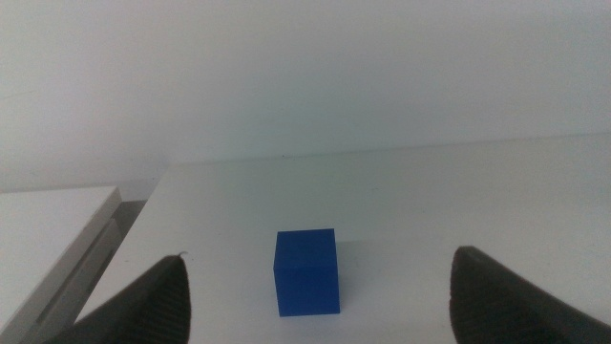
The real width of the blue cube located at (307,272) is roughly 0.05 m.
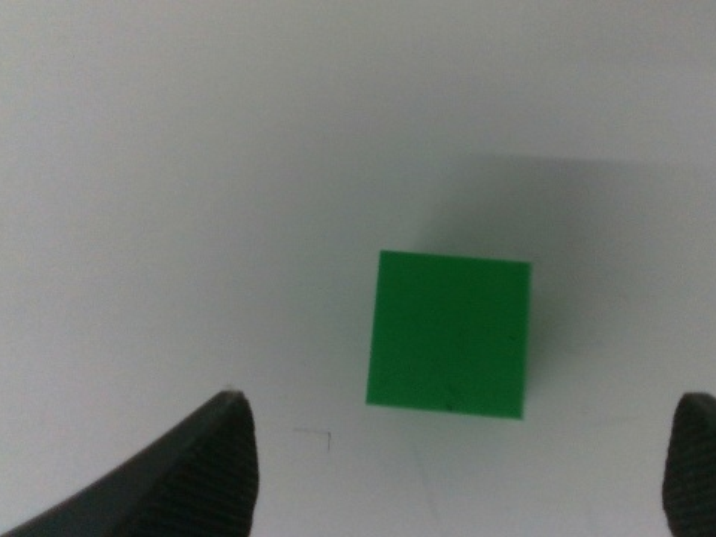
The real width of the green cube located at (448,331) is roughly 0.05 m.
